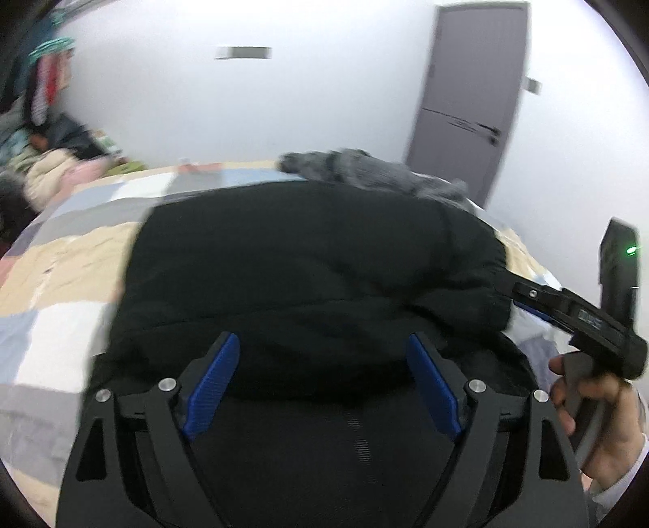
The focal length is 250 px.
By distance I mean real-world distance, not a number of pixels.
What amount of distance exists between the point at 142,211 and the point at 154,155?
1230 mm

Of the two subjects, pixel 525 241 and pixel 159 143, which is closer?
pixel 525 241

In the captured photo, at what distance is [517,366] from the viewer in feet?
0.789

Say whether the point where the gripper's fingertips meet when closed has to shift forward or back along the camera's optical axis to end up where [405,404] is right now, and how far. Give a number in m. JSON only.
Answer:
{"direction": "forward", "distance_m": 0.062}

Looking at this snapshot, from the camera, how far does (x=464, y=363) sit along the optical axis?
0.788ft

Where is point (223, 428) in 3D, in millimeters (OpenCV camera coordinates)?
(-76, 125, 155)

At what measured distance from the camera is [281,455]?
0.479 ft

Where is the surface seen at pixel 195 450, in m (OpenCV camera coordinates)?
(-0.096, 0.140, 0.135)

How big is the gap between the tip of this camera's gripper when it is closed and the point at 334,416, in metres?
0.101

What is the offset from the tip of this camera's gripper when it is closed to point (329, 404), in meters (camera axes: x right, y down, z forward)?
(0.008, 0.080, 0.057)

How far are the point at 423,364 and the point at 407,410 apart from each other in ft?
0.441

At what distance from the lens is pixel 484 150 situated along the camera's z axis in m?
1.147

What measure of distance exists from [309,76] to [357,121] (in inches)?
19.60

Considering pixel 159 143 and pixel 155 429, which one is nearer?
pixel 155 429

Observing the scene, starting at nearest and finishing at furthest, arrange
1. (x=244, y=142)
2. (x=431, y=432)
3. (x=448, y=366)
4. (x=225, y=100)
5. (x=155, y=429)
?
1. (x=155, y=429)
2. (x=448, y=366)
3. (x=431, y=432)
4. (x=225, y=100)
5. (x=244, y=142)

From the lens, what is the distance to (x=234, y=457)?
0.453 ft

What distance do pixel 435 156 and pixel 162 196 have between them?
1741 millimetres

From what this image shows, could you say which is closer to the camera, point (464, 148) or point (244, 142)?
point (464, 148)

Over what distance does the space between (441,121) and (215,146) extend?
1.587 m

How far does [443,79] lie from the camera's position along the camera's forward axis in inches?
49.22

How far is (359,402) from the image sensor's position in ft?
0.630

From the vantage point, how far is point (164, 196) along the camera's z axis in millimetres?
543

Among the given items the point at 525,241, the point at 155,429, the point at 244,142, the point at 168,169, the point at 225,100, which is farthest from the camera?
the point at 244,142

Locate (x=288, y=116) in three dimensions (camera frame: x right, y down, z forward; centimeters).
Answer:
(-22.0, -101.1, 145.3)

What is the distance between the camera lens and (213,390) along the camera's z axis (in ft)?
0.269

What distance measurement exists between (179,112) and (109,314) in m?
1.521

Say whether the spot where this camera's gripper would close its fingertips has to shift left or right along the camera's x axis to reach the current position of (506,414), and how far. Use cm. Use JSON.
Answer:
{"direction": "right", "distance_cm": 6.0}
